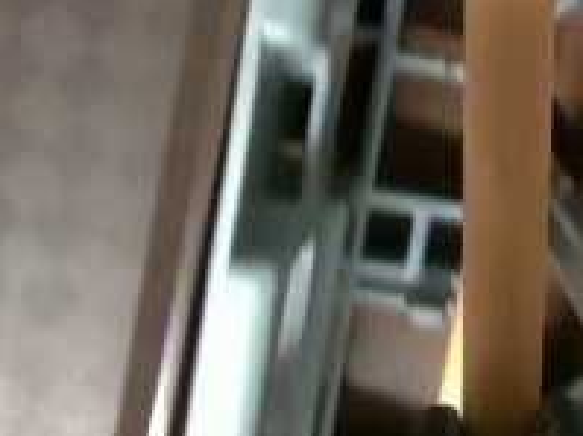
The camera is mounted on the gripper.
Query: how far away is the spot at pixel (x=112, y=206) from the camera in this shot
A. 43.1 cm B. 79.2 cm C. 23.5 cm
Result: C
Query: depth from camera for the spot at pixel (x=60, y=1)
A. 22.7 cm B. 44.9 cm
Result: A
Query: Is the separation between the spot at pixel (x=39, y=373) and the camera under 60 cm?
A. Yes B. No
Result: A
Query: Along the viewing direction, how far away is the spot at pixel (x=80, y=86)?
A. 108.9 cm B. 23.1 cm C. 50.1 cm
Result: B
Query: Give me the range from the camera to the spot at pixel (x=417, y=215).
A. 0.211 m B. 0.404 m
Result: A
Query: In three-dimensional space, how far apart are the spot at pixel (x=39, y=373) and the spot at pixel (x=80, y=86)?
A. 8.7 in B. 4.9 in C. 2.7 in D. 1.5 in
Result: C
